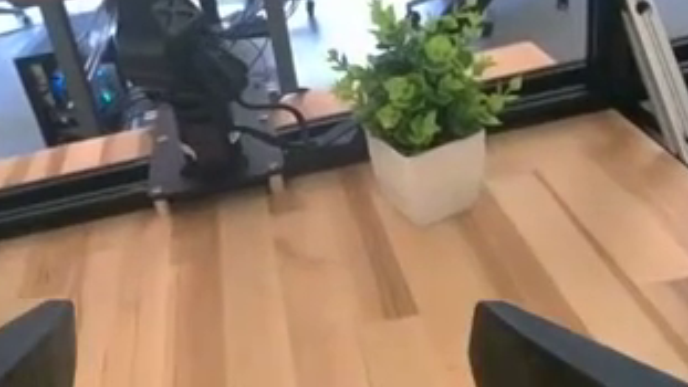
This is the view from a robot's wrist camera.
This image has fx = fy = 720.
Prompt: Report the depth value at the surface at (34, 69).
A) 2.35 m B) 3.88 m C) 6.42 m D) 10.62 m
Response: A) 2.35 m

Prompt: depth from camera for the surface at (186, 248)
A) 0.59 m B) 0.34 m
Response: A) 0.59 m

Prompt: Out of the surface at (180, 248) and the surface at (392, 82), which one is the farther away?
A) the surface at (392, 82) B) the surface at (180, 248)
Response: B) the surface at (180, 248)

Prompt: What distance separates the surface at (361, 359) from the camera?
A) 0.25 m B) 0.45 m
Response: B) 0.45 m

